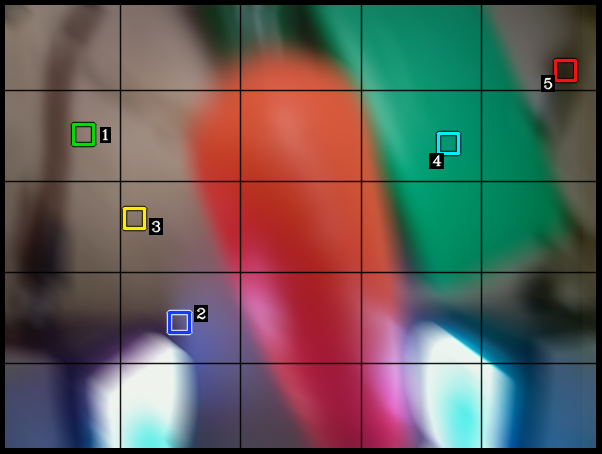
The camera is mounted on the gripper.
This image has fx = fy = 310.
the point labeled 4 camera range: 6.4 cm
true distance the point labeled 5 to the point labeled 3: 11.8 cm
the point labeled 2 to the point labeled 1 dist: 4.5 cm
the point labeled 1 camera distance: 6.1 cm
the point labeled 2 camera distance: 6.7 cm
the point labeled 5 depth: 7.4 cm
